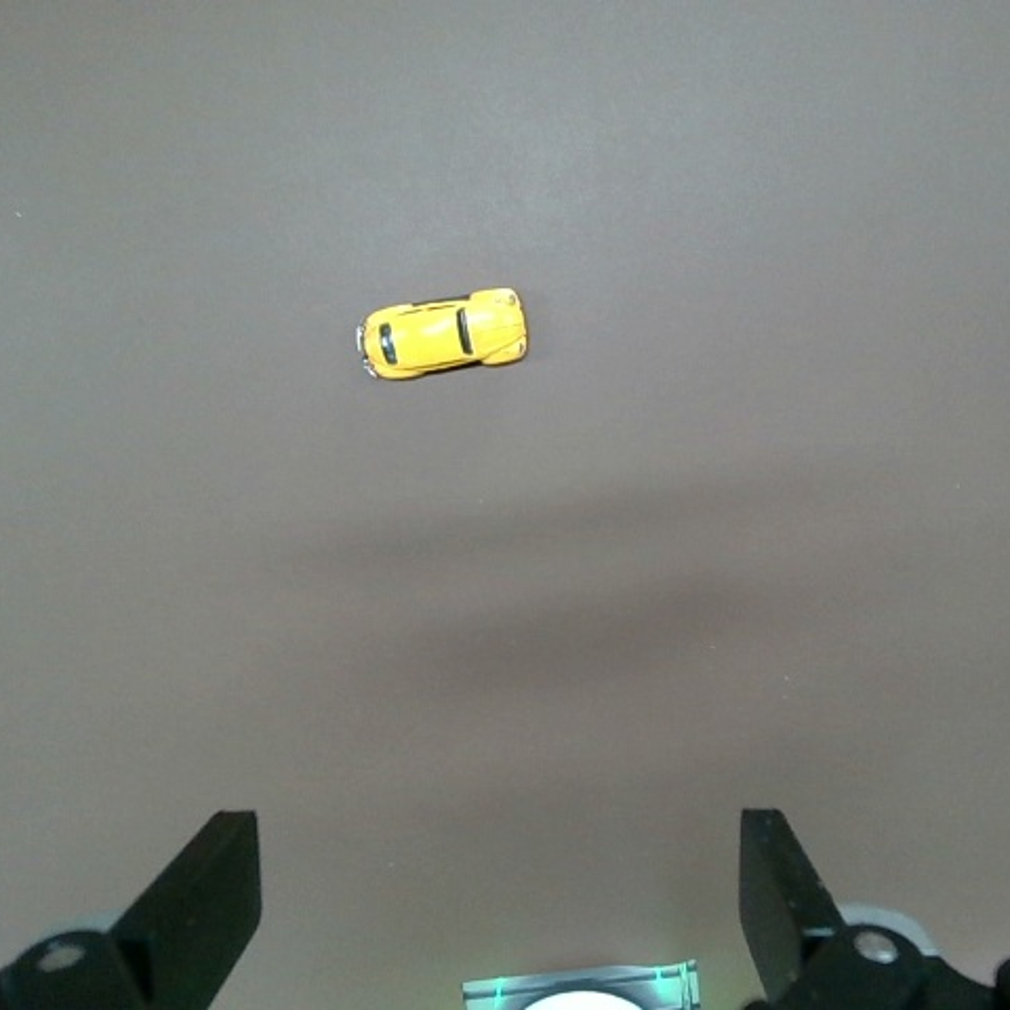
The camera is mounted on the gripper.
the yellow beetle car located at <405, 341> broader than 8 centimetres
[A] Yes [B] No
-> [B] No
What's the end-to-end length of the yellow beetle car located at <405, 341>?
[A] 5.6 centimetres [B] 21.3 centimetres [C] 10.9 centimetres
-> [C] 10.9 centimetres
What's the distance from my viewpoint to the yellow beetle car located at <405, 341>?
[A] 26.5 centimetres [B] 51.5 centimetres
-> [B] 51.5 centimetres
